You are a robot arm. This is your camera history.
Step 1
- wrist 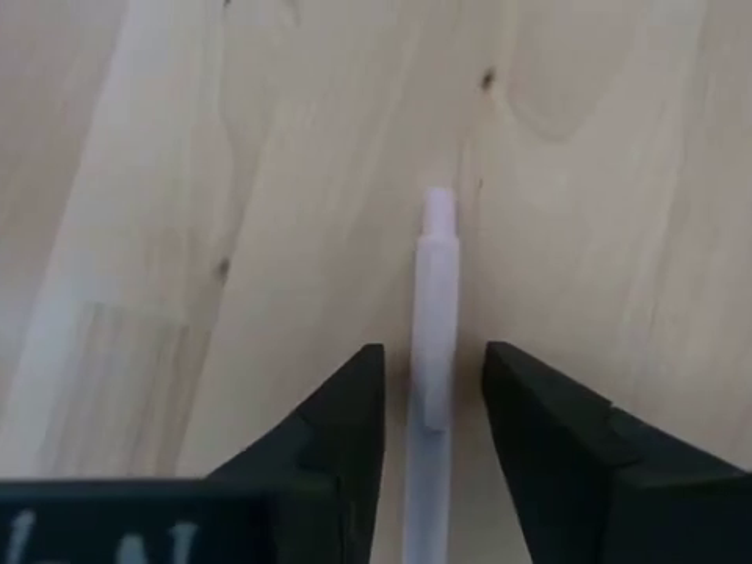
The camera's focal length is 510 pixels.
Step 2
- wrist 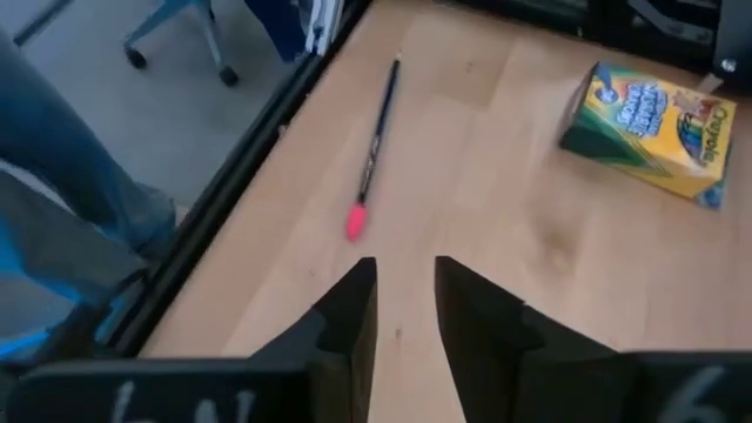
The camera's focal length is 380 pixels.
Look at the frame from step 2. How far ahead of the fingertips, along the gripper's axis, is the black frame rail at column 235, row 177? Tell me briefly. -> Around 18.3 cm forward.
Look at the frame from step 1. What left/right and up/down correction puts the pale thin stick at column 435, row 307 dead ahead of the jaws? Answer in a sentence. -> Correction is 0.2 cm to the left and 1.4 cm up.
